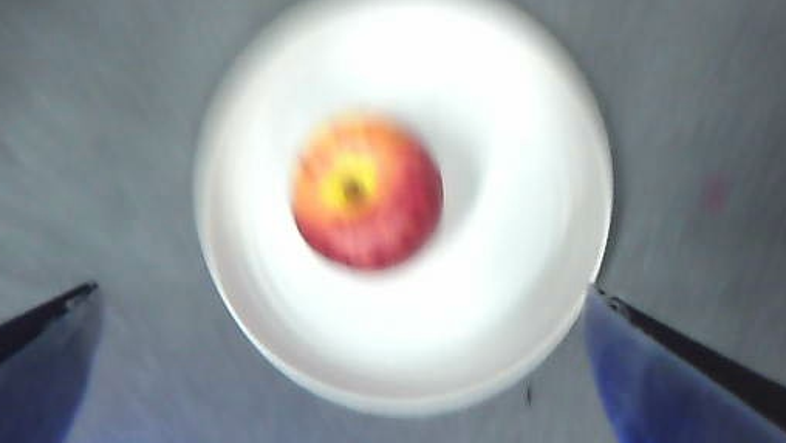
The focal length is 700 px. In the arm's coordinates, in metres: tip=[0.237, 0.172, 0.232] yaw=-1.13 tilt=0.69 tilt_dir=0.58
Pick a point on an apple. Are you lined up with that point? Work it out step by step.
Apple: at (365, 188)
Going straight down, the gripper lands at: (404, 358)
Offset right in the image ≈ -0.014 m
Offset up in the image ≈ 0.069 m
Image right, in the arm's axes = (cos(yaw), sin(yaw)) = (cos(-1.13), sin(-1.13)) = (0.427, -0.904)
Image up, in the arm's axes = (-sin(yaw), cos(yaw)) = (0.904, 0.427)
Move = offset right · image right + offset up · image up = -0.014 · (0.427, -0.904) + 0.069 · (0.904, 0.427) = (0.056, 0.042) m
New position = tip + move = (0.237, 0.172) + (0.056, 0.042) = (0.293, 0.214) m
Length of the move = √(0.056² + 0.042²) = 0.070 m
Lined up (within 0.02 m)? 0.070 ≥ 0.02, so no
